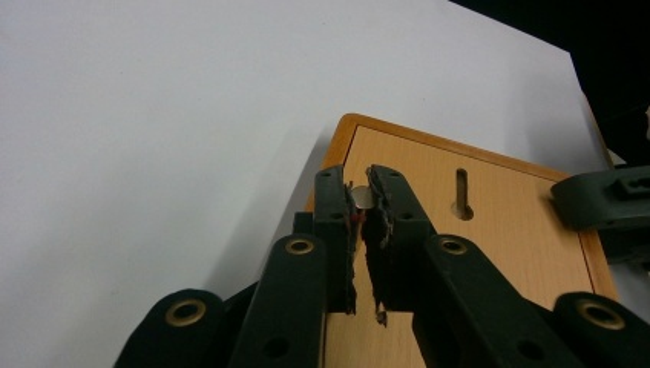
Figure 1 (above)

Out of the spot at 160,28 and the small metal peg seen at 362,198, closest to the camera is the small metal peg seen at 362,198.
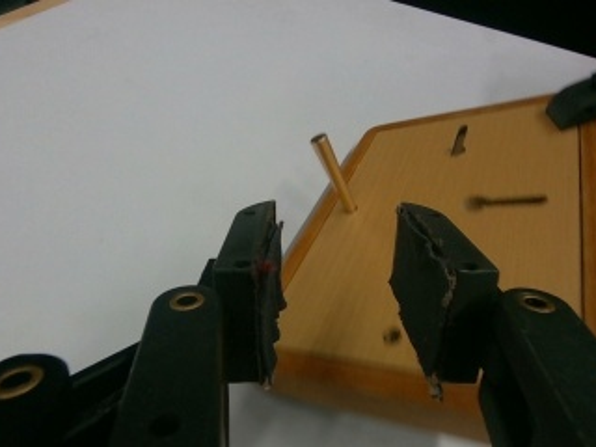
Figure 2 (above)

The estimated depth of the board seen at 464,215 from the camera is 17.6cm.
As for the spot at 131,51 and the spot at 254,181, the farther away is the spot at 131,51.
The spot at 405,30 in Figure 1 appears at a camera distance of 29.1cm.
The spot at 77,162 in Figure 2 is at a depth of 23.2cm.
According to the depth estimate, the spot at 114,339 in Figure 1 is 10.5cm from the camera.
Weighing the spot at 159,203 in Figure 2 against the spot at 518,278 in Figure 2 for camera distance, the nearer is the spot at 518,278 in Figure 2.
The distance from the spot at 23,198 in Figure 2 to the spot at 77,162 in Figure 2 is 3.5cm.
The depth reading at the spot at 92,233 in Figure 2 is 20.2cm.
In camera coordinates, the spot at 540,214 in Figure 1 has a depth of 13.5cm.
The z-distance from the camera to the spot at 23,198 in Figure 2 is 21.2cm.
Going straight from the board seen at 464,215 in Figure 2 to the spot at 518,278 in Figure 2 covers 4.9cm.
